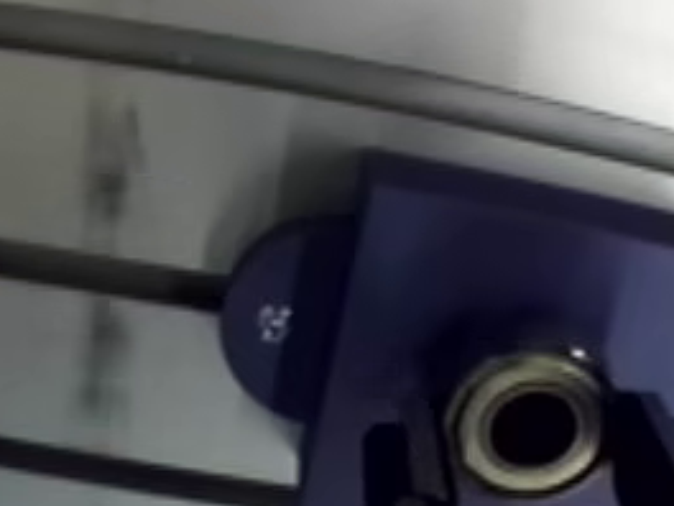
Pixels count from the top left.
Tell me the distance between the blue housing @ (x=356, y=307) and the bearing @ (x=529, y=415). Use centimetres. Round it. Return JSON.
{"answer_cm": 4}
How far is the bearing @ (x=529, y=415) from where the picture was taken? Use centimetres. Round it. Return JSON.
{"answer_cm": 18}
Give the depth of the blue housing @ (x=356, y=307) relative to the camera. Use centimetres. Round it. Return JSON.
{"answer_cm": 18}
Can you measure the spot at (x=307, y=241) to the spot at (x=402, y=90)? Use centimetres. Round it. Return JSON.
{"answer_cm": 4}
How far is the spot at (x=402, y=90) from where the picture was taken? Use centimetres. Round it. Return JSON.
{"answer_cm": 20}
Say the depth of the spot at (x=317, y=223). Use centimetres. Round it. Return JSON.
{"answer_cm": 20}
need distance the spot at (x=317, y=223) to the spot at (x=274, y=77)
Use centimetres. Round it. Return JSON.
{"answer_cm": 3}
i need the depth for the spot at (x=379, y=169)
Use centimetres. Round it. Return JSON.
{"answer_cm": 18}
